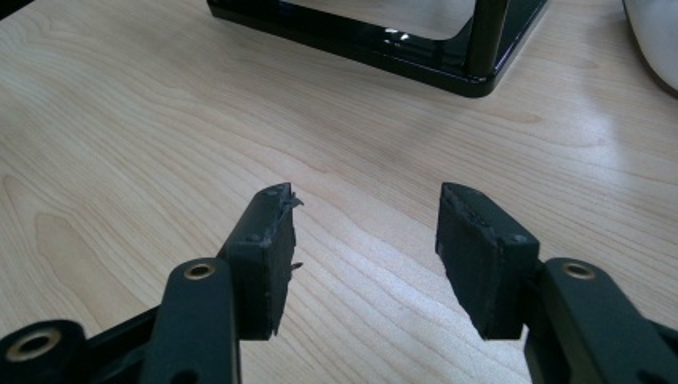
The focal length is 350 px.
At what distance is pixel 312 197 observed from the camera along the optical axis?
199 mm

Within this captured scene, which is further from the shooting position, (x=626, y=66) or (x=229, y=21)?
(x=229, y=21)

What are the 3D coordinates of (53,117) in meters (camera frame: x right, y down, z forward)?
(-0.235, -0.061, 0.285)

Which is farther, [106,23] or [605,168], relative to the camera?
[106,23]

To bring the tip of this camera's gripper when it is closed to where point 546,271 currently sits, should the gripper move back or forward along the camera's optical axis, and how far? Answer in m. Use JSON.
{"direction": "back", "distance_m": 0.046}

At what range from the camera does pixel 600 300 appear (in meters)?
0.06

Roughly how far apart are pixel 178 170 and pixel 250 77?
0.300ft

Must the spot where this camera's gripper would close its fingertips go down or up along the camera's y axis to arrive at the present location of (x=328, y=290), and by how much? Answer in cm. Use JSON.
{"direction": "down", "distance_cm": 4.2}

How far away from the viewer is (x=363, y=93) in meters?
0.24

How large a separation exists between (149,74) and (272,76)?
115 mm

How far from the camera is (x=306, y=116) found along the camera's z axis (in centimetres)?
23.5

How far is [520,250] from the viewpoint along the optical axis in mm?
69

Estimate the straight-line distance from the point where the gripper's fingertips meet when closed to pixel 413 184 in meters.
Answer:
0.09

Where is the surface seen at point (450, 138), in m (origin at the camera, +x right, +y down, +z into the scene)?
(0.066, -0.031, 0.205)

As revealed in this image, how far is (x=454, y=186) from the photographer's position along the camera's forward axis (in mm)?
101

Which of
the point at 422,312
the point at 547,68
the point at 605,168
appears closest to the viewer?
the point at 422,312

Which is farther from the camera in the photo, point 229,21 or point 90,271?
point 229,21

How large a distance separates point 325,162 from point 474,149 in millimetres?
87

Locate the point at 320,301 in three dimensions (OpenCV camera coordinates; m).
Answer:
(-0.008, 0.053, 0.167)

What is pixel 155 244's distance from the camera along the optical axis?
201 mm

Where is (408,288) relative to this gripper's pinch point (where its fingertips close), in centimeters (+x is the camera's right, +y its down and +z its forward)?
(2.4, 3.9, 5.1)

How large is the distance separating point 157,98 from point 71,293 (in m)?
0.15

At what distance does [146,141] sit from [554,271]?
262 millimetres

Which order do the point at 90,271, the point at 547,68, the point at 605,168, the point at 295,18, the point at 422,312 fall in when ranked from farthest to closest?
the point at 295,18 > the point at 547,68 > the point at 90,271 > the point at 605,168 > the point at 422,312

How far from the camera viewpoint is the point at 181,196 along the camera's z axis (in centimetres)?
21.7

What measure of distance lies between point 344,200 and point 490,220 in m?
0.12

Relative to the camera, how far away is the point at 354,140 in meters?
0.22
